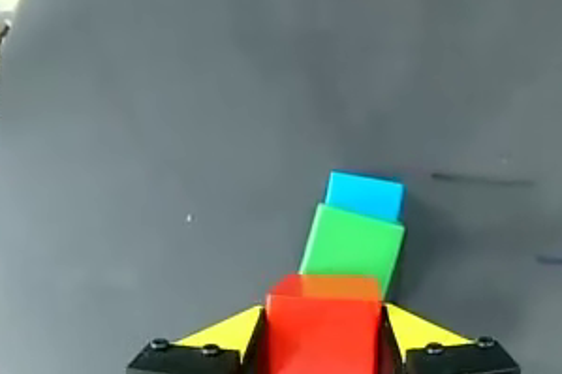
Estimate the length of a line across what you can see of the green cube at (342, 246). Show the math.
Real span ~ 2.9 cm
Edge pixels: (309, 237), (395, 260)
Apparent span = sqrt((395 - 309)**2 + (260 - 237)**2) = 89 px
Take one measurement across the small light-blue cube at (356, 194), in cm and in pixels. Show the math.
Real span ~ 2.9 cm
Edge pixels: (328, 189), (400, 203)
Apparent span = sqrt((400 - 328)**2 + (203 - 189)**2) = 73 px
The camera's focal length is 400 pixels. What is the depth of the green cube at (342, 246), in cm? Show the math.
Depth = focal length * real span / apparent span = 400 * 2.9 / 89 = 13.0 cm
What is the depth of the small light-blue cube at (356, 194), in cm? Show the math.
Depth = focal length * real span / apparent span = 400 * 2.9 / 73 = 15.9 cm
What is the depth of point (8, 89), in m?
0.232
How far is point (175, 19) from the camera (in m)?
0.213
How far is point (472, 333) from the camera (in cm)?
17.4
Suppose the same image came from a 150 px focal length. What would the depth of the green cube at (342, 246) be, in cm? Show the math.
Depth = focal length * real span / apparent span = 150 * 2.9 / 89 = 4.9 cm
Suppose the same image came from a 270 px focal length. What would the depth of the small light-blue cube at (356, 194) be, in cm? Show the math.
Depth = focal length * real span / apparent span = 270 * 2.9 / 73 = 10.7 cm
